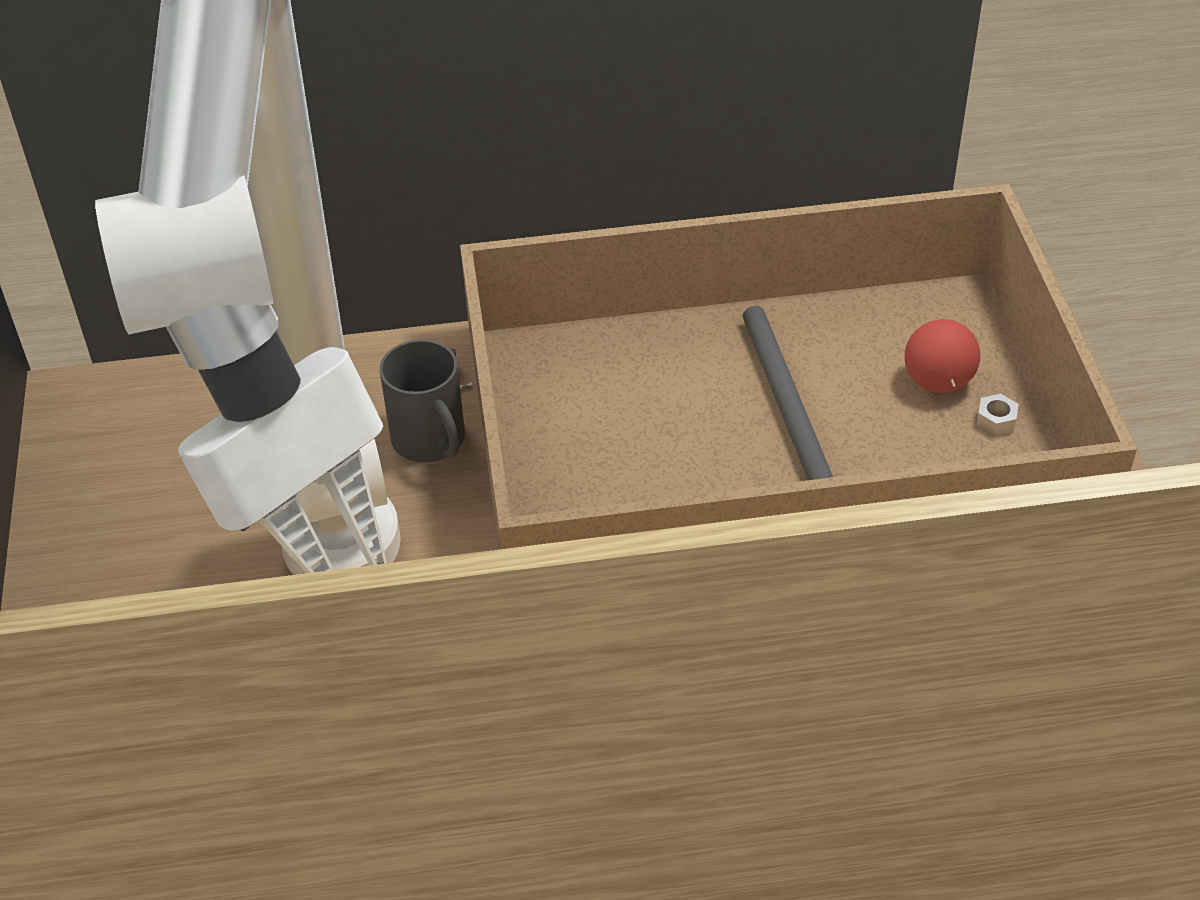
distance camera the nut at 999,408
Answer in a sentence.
The photo places the nut at 999,408 at a depth of 1.85 meters.
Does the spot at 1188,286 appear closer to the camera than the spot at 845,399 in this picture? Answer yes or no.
No.
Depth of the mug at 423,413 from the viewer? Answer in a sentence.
In this image, the depth of the mug at 423,413 is roughly 1.78 meters.
